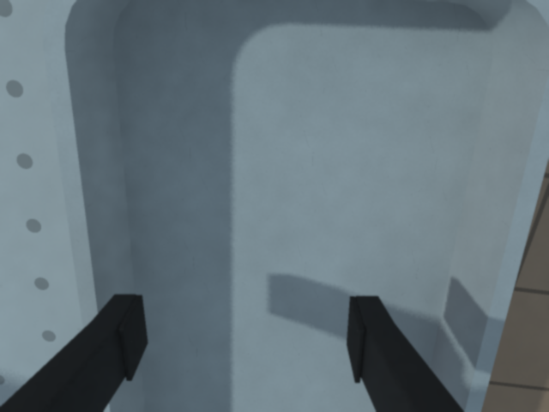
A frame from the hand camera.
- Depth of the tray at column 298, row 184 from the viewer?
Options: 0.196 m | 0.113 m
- 0.196 m
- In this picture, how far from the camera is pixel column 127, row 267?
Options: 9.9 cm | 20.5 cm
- 20.5 cm
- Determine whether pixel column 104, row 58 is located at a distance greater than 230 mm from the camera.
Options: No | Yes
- No
